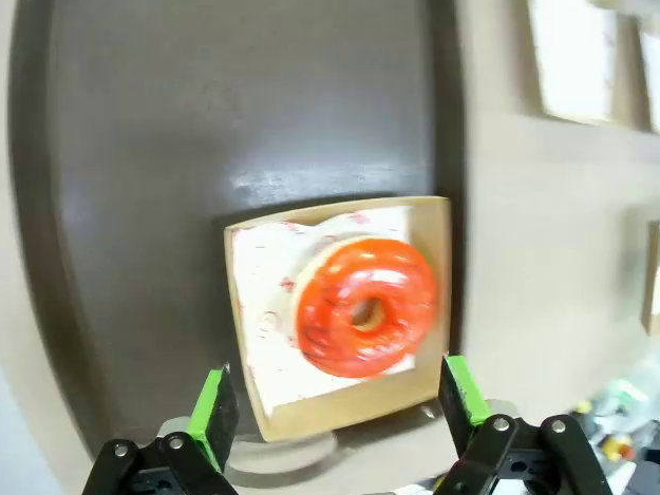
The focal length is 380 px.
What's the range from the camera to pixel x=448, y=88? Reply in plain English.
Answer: Around 9.2 in.
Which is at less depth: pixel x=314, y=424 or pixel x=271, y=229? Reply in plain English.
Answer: Closer: pixel x=271, y=229
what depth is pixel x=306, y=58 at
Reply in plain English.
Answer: Approximately 8.6 in.
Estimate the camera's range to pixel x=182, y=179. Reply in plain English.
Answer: About 8.5 in from the camera.
